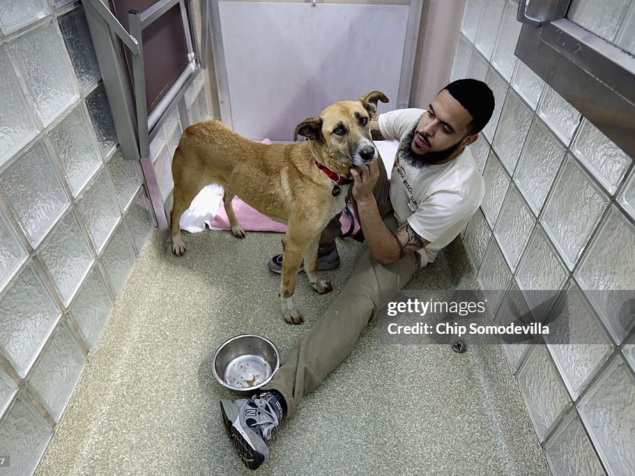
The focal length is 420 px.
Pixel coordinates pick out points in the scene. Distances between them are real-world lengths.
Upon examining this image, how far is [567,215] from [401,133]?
788mm

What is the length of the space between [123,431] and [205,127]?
3.81ft

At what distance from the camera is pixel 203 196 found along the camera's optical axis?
226 cm

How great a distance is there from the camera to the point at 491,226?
163 centimetres

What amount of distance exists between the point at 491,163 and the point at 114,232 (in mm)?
1490

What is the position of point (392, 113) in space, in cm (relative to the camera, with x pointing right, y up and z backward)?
(32, 53, -179)

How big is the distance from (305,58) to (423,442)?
217 cm

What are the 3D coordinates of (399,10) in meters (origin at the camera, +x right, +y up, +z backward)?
(0.47, 1.31, -2.40)

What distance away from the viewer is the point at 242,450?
1199 mm

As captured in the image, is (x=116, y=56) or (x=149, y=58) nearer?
(x=116, y=56)

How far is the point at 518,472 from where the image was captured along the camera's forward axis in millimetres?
1250

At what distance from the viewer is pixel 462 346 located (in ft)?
5.25

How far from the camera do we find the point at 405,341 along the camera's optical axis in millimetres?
1635

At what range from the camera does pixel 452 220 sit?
1443 mm

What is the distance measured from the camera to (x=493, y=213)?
1619 mm

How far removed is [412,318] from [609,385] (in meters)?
0.80

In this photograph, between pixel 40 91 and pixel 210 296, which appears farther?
pixel 210 296

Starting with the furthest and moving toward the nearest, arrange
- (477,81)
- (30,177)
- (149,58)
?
(149,58) > (477,81) > (30,177)

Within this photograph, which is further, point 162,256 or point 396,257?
point 162,256

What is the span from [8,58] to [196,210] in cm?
122

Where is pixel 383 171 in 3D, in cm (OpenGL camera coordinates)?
(28, 28, -177)

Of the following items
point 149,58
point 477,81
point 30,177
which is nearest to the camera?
point 30,177

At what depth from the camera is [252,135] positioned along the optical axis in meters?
2.86
